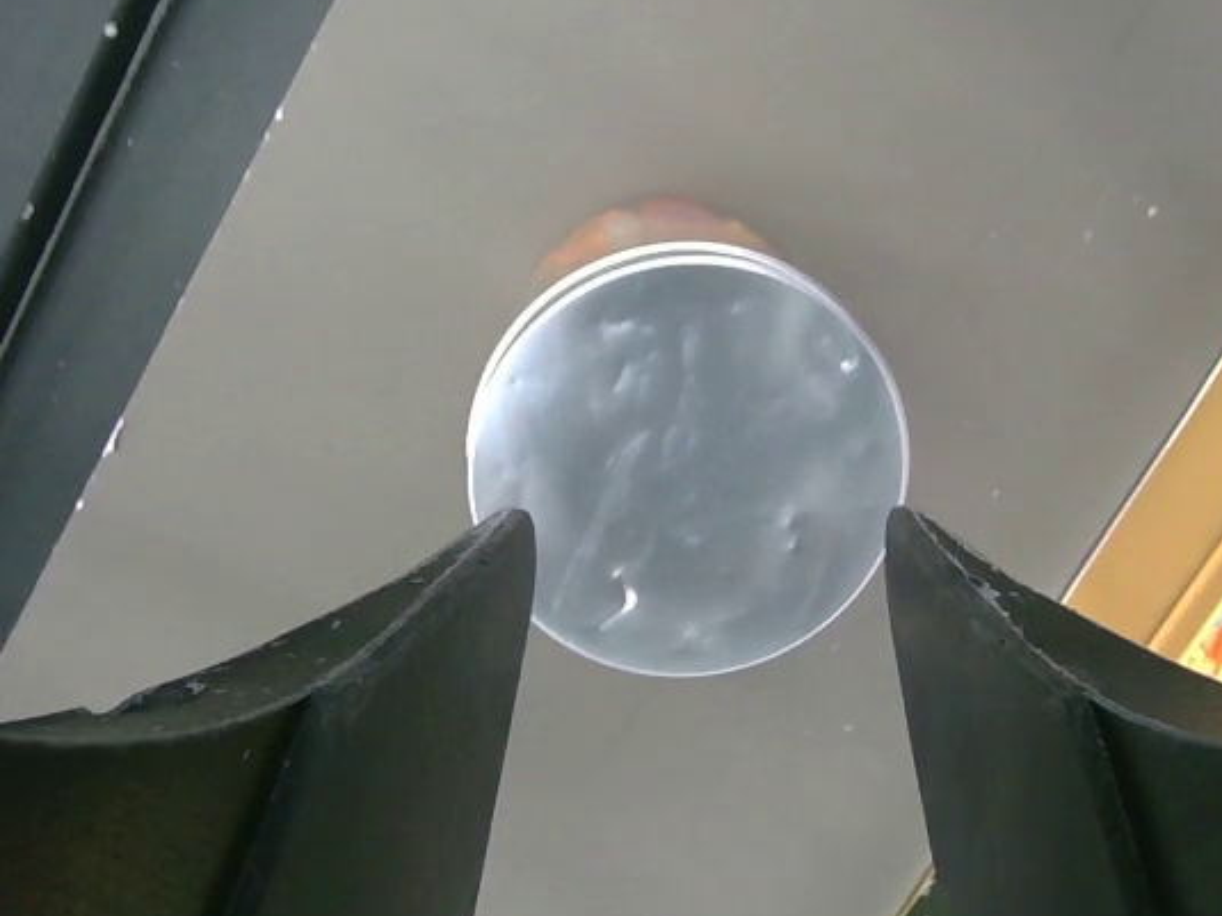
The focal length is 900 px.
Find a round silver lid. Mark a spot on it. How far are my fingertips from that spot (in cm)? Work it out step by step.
Where the fingertips would meet: at (708, 531), depth ≈ 14.9 cm
Round silver lid: at (688, 414), depth ≈ 16.6 cm
Ahead = object depth − fingertip depth = 16.6 − 14.9 = 1.7 cm
Right of the fingertips ≈ -0.4 cm
Down from the fingertips ≈ -1.9 cm
Total distance = √(ahead² + right² + down²) = √(1.7² + (-0.4)² + (-1.9)²) = 2.6 cm
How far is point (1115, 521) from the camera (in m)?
0.304
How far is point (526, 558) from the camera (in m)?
0.142
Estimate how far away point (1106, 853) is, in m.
0.065
